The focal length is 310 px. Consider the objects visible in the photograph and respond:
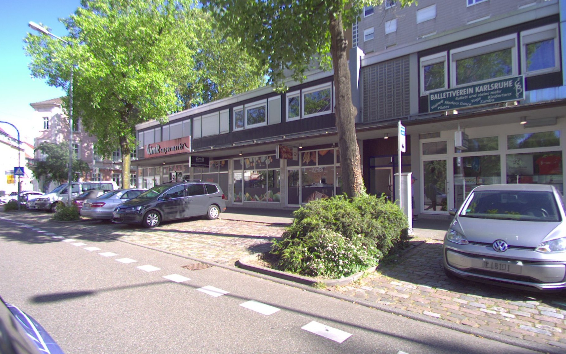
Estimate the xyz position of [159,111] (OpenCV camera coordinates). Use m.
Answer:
(-6.21, -3.19, 15.39)

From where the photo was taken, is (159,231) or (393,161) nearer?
(159,231)

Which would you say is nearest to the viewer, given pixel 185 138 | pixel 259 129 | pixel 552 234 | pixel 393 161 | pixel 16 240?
pixel 552 234

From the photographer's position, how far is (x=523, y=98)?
29.5 feet

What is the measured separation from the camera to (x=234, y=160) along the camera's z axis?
66.3 feet

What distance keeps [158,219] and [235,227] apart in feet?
9.89

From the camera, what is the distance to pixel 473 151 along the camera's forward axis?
37.8 ft

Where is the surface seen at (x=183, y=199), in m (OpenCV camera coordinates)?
(-4.11, 0.92, 12.67)

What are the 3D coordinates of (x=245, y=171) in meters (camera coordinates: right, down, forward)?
(-2.39, -0.37, 19.44)

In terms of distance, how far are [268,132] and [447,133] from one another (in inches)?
379

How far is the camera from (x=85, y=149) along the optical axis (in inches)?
1639

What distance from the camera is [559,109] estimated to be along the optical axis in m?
8.93

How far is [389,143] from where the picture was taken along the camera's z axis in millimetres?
14255

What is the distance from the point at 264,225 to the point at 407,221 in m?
6.32

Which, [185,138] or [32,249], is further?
[185,138]

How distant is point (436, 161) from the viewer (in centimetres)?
1244

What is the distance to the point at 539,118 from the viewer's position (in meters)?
10.1

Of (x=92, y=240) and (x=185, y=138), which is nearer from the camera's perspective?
(x=92, y=240)

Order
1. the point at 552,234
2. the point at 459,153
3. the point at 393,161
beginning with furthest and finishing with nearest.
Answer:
the point at 393,161
the point at 459,153
the point at 552,234

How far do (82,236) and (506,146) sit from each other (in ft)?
48.3

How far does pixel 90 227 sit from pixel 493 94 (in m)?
15.4

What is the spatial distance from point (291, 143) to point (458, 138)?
722cm

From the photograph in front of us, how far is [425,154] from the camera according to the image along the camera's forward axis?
1322 centimetres
